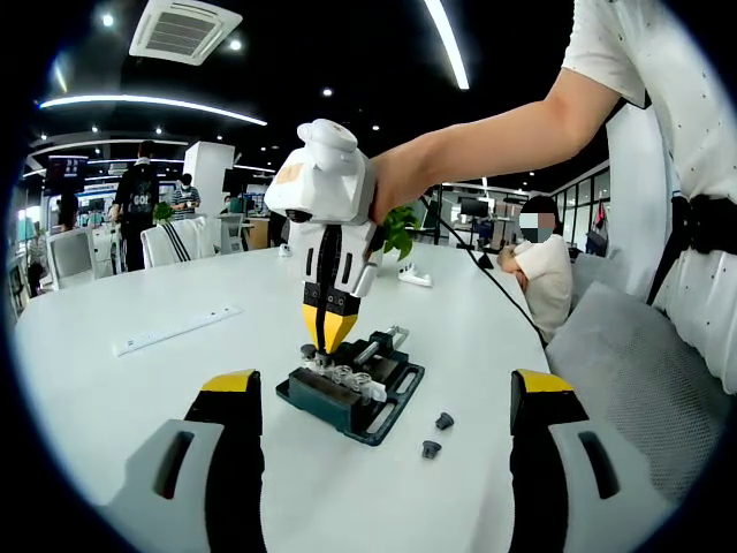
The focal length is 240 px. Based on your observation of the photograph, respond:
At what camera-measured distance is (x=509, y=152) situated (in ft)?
0.60

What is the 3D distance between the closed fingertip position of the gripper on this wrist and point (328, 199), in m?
0.13

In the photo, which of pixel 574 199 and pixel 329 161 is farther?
pixel 574 199

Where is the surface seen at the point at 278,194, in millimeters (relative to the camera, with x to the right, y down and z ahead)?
(-75, -57, 163)

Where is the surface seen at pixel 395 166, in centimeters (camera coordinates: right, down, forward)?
(1.5, -9.3, 20.2)

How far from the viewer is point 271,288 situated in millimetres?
611

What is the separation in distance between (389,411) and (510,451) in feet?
0.47

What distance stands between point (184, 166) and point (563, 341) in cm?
682.7

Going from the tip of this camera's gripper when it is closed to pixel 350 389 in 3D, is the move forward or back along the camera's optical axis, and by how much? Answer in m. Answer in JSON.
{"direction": "forward", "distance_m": 0.100}

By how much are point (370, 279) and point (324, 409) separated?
5.48 inches

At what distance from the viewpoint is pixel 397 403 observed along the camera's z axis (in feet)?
0.82

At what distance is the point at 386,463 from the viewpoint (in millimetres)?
170

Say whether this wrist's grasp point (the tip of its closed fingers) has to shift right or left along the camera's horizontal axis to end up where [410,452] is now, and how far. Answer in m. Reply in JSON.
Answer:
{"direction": "right", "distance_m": 0.027}

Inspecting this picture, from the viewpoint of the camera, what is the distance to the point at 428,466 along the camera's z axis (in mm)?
166

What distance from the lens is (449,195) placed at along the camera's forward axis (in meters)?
5.22

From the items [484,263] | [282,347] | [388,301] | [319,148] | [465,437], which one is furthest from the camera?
[484,263]

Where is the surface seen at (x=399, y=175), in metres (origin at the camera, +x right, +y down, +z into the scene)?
(0.018, -0.084, 0.203)

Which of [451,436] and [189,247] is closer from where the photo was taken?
[451,436]

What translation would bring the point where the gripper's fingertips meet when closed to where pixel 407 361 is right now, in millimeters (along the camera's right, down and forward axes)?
(36, 68, 209)

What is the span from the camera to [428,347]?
39.3cm

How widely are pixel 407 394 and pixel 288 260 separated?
841mm

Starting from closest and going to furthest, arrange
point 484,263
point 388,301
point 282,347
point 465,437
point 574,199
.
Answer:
point 465,437 → point 282,347 → point 388,301 → point 484,263 → point 574,199

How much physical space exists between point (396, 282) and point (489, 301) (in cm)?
29.7

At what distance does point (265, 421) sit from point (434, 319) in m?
0.40

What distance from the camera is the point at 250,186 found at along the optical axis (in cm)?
561.1

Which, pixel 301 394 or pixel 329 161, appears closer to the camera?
pixel 329 161

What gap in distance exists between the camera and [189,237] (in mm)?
817
